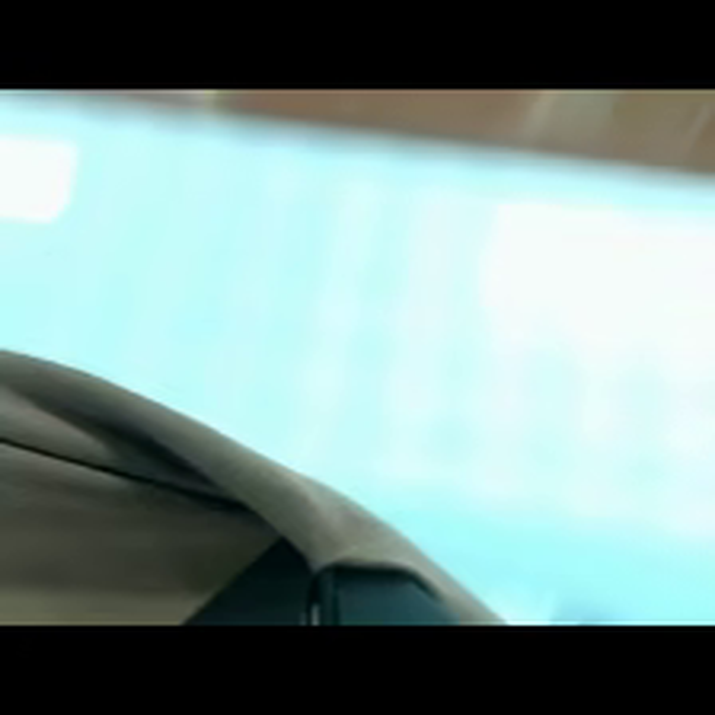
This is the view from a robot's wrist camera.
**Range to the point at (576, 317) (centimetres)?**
~64.3 cm

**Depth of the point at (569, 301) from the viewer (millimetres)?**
~649 mm

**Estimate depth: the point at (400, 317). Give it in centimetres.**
~64.4 cm

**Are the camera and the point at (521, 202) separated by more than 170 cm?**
no

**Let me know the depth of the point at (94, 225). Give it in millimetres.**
~684 mm

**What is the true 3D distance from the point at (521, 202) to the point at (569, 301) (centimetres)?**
~10.9 cm

